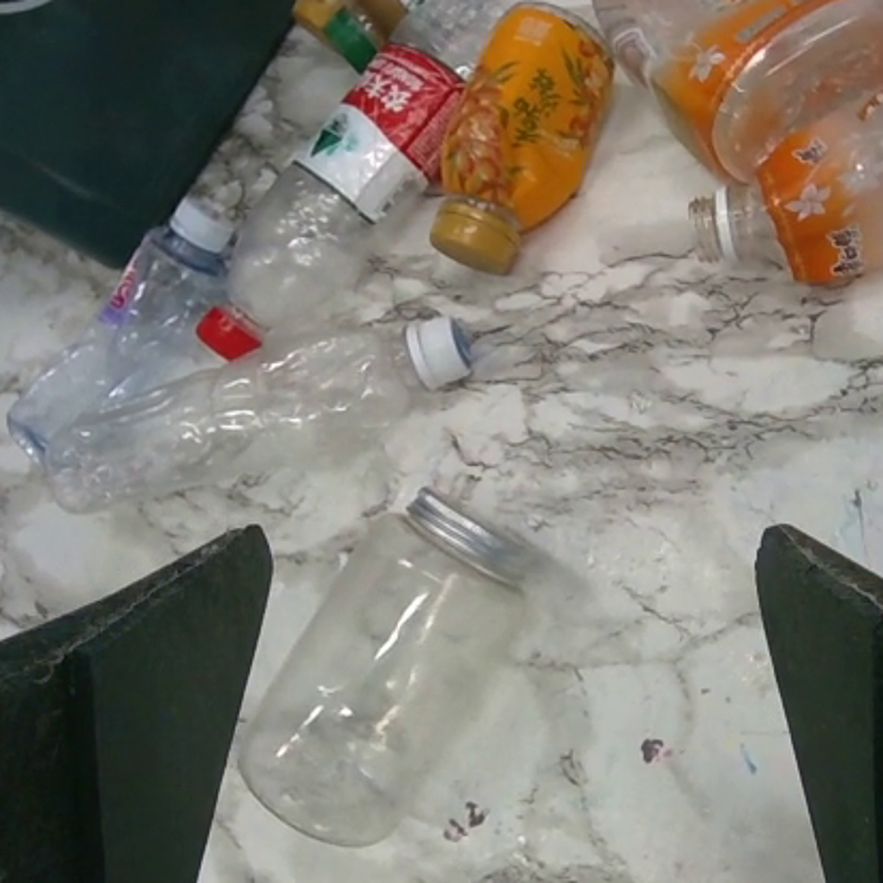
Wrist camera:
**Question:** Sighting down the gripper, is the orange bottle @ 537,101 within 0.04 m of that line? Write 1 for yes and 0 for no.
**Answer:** 0

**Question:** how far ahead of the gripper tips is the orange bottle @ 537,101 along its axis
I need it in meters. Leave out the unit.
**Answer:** 0.274

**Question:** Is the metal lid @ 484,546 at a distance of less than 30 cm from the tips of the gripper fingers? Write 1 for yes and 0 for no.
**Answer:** 1

